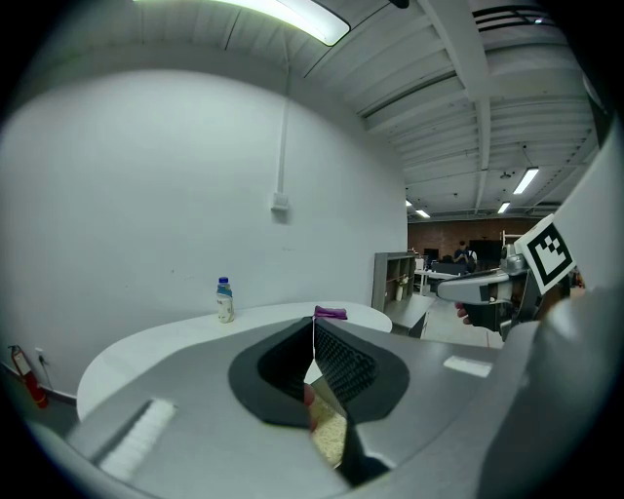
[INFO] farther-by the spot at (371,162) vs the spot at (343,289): 23.5cm
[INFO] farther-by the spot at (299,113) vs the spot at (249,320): 25.5cm
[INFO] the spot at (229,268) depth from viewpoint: 68.5cm
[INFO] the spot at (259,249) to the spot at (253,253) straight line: 4.3cm
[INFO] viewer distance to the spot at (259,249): 77.5cm
